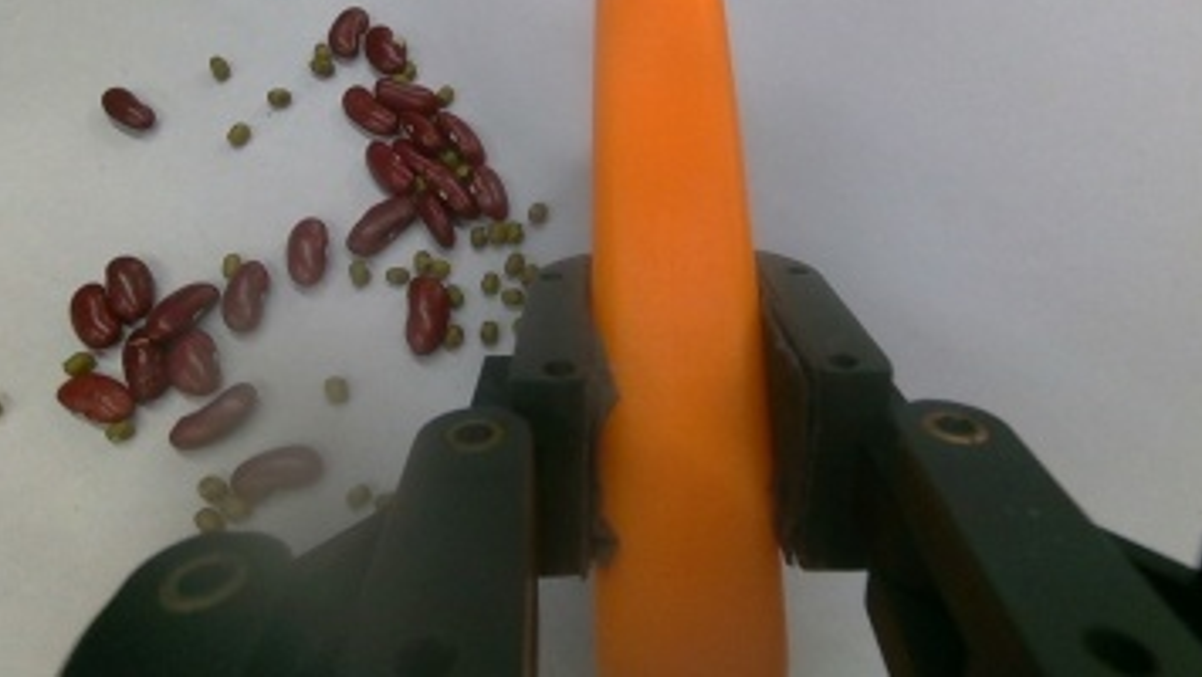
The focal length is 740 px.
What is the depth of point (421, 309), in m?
0.157
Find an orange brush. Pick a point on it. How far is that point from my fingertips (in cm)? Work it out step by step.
Where the fingertips would meet: pixel (659, 312), depth ≈ 11.2 cm
Orange brush: pixel (682, 204), depth ≈ 8.5 cm
Forward = object depth - fingertip depth = 8.5 - 11.2 = -2.7 cm
Right of the fingertips ≈ 0.0 cm
Down from the fingertips ≈ -1.4 cm
Straight-line distance = sqrt(forward^2 + right^2 + down^2) = sqrt((-2.7)^2 + 0.0^2 + (-1.4)^2) = 3.0 cm
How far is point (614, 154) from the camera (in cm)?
8.8
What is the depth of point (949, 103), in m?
0.204
